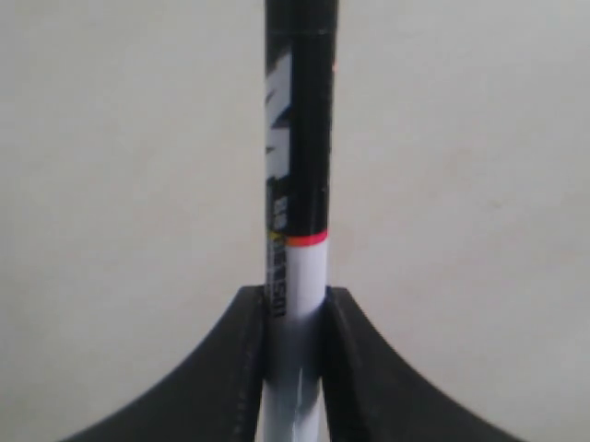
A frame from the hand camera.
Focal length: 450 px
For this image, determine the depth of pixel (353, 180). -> That's 20 cm.
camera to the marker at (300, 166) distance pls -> About 10 cm.
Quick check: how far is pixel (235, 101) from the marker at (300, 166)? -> My estimate is 10 cm.
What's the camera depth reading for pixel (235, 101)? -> Approximately 19 cm.
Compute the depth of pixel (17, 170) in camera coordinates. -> It's 18 cm away.
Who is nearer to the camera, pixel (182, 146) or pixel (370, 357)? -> Going with pixel (370, 357).
